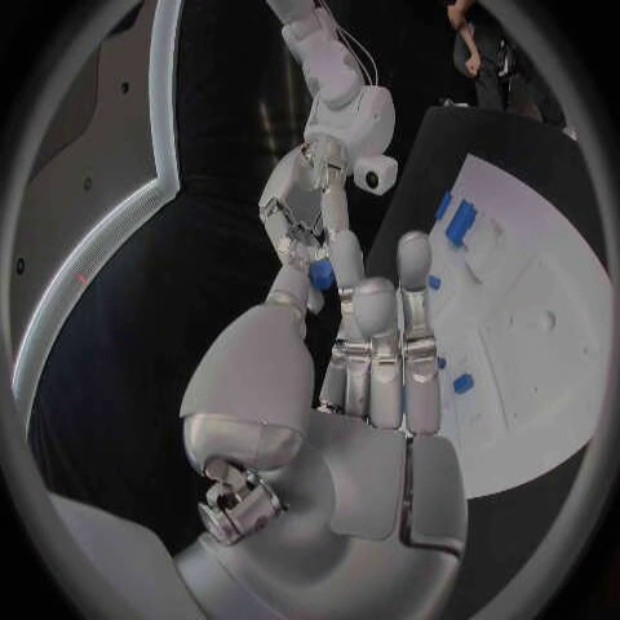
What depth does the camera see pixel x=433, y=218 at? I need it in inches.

roughly 12.6 in

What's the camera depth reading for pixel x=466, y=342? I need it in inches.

roughly 7.3 in

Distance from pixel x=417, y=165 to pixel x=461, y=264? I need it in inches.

roughly 14.3 in

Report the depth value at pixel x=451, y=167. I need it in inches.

roughly 10.0 in

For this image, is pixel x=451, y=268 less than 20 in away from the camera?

yep

